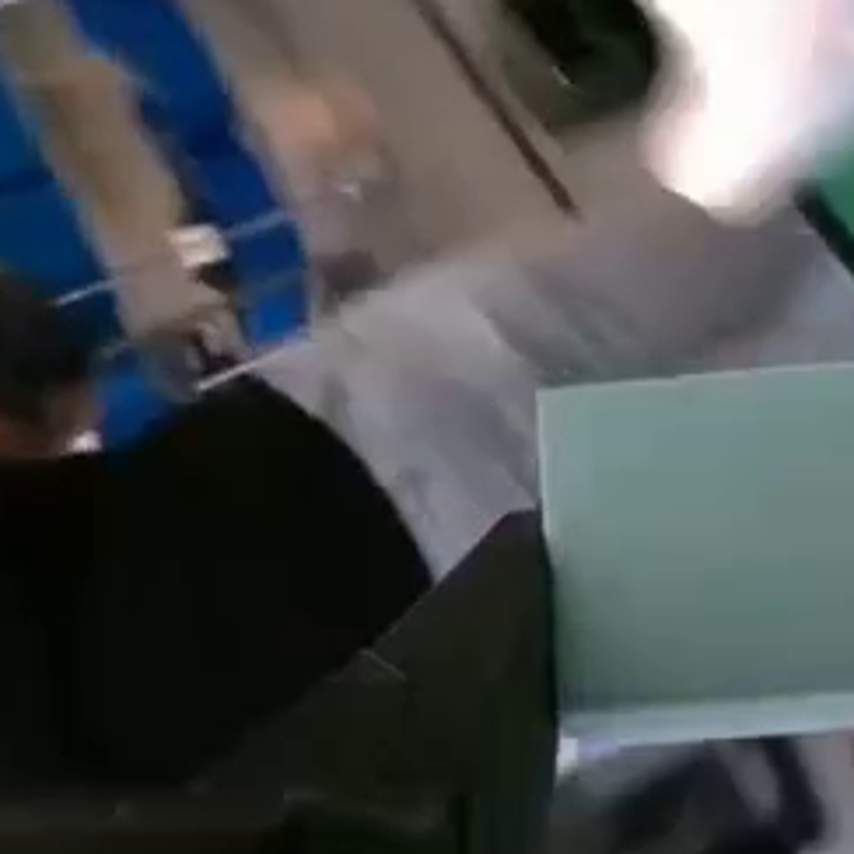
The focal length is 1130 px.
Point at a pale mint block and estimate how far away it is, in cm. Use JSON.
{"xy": [736, 582], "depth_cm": 9.4}
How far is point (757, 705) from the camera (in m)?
0.089
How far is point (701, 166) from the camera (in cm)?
20.1
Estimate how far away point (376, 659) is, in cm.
7.3
